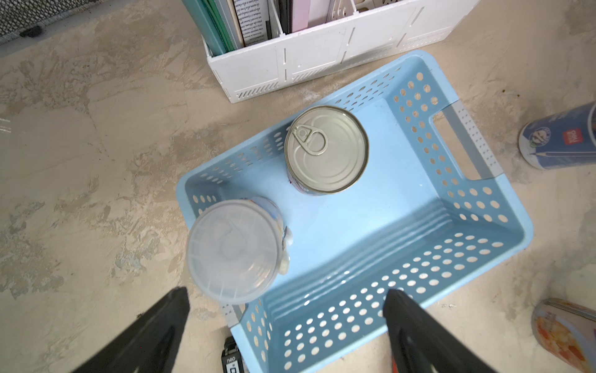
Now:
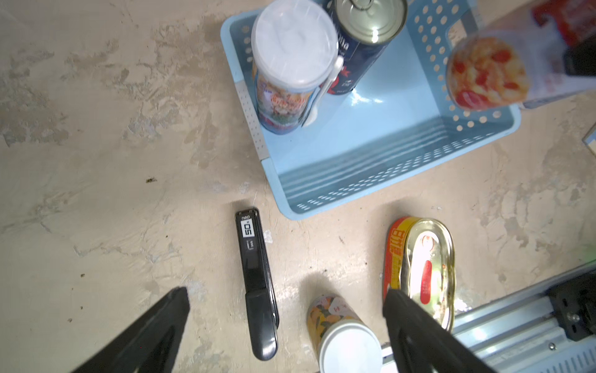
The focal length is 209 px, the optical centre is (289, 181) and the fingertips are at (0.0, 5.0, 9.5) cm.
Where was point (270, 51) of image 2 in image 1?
[207, 269]
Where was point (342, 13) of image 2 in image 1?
[294, 162]
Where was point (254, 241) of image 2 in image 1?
out of view
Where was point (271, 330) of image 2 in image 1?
out of view
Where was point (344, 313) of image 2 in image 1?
out of view
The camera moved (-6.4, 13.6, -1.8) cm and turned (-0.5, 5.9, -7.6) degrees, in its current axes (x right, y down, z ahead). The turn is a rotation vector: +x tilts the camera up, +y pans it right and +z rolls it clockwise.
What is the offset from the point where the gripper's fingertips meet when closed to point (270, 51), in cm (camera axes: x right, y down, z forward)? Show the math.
Same point in image 1: (207, 269)
Lens distortion: small
Without the rotation = (207, 269) rotated by (0.5, -5.9, 7.6) degrees = (170, 258)
Parallax in y = 258 − 51 = 207 px
Pixels from centre = 258 − 181 = 77 px
Depth = (focal length × move down − pixels from centre × move ahead) ÷ parallax = (209 × 13.6 − 77 × (-1.8)) ÷ 207 = (2842.4 − (-138.6)) ÷ 207 = 2981 ÷ 207 = 14.4 cm
Right of the camera ≈ -1.3 cm
Down from the camera ≈ -8.4 cm
From the fingertips = (right, down, depth) − fingertips = (-1.3, -8.4, 14.4) − (0.0, 5.0, 9.5) = (-1.3, -13.4, 4.9) cm
Is that point where the fingertips would close? no
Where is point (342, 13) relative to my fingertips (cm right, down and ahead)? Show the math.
Same point in image 1: (294, 162)
Lens distortion: small
Without the rotation = (294, 162) rotated by (0.5, -5.9, 7.6) degrees = (275, 160)
Parallax in y = 160 − 13 = 147 px
Pixels from centre = 160 − 181 = -21 px
Depth = (focal length × move down − pixels from centre × move ahead) ÷ parallax = (209 × 13.6 − (-21) × (-1.8)) ÷ 147 = (2842.4 − 37.8) ÷ 147 = 2804.6 ÷ 147 = 19.1 cm
Right of the camera ≈ 4.8 cm
Down from the camera ≈ -14.5 cm
From the fingertips = (right, down, depth) − fingertips = (4.8, -14.5, 19.1) − (0.0, 5.0, 9.5) = (4.8, -19.5, 9.6) cm
Is that point where the fingertips would close? no
